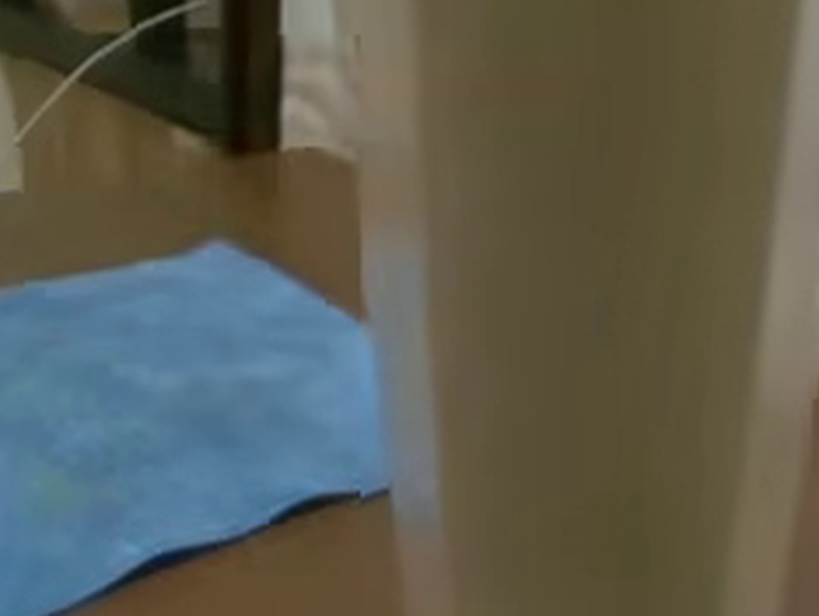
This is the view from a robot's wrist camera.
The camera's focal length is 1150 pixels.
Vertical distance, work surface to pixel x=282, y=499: 0.0 centimetres
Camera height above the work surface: 25.8 centimetres
